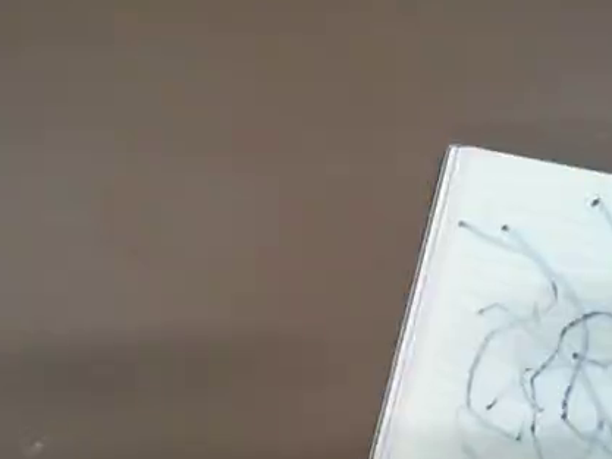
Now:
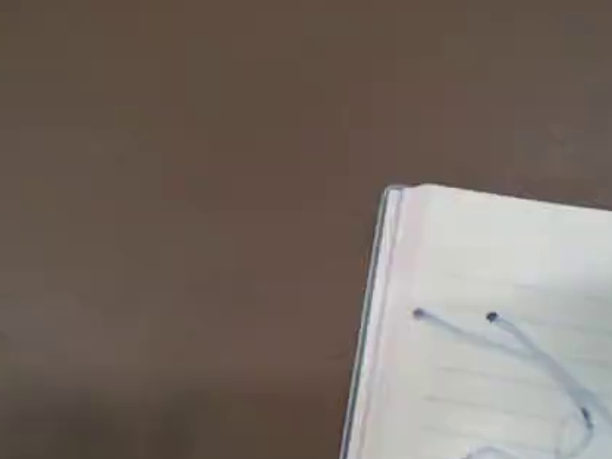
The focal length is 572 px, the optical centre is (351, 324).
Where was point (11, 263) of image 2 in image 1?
[214, 179]
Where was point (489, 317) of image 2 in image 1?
[503, 228]
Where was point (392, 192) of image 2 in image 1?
[451, 151]
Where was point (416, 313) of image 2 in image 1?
[459, 223]
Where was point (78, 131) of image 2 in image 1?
[258, 98]
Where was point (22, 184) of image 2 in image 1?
[222, 130]
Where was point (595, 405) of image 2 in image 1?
[560, 282]
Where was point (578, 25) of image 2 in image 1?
[573, 52]
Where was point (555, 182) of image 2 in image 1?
[549, 149]
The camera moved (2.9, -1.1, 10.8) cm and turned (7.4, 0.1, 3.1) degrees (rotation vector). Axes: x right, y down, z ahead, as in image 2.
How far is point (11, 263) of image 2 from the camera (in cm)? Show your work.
Same point in image 1: (214, 179)
Lens distortion: small
With the camera's turn undone = (214, 179) rotated by (-7.4, -0.1, -3.1) degrees = (211, 263)
Disparity in x = 211 − 11 = 200 px
Pixels from centre = 211 − 351 = -140 px
Depth = (focal length × move right − pixels from centre × move ahead) ÷ disparity = (572 × 2.9 − (-140) × 10.8) ÷ 200 = (1658.8 − (-1512)) ÷ 200 = 3170.8 ÷ 200 = 15.9 cm
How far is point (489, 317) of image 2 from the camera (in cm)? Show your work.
Same point in image 1: (503, 228)
Lens distortion: small
With the camera's turn undone = (503, 228) rotated by (-7.4, -0.1, -3.1) degrees = (496, 295)
Disparity in y = 295 − 317 = -22 px
Pixels from centre = 295 − 324 = -29 px
Depth = (focal length × move down − pixels from centre × move ahead) ÷ disparity = (572 × (-1.1) − (-29) × 10.8) ÷ (-22) = (-629.2 − (-313.2)) ÷ (-22) = -316 ÷ (-22) = 14.4 cm
